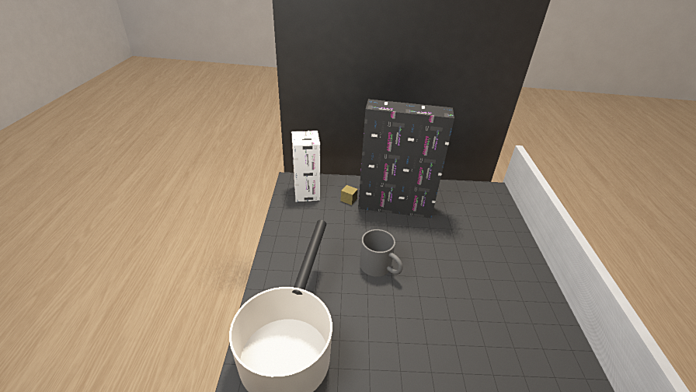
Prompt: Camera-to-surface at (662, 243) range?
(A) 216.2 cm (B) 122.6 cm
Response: A

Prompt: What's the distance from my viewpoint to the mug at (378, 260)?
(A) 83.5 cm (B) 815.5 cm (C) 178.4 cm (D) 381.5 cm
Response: A

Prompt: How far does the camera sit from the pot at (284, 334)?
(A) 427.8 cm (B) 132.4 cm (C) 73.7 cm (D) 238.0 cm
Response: C

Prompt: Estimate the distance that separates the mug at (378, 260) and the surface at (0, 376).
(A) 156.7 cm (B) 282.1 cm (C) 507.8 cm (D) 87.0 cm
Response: A

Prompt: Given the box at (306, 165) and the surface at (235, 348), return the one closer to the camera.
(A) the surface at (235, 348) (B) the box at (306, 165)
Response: A

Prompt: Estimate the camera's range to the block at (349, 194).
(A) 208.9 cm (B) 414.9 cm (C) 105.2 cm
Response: C

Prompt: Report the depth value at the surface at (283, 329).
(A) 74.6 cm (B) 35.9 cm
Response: A

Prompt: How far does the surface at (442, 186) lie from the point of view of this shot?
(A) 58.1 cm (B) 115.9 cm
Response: B

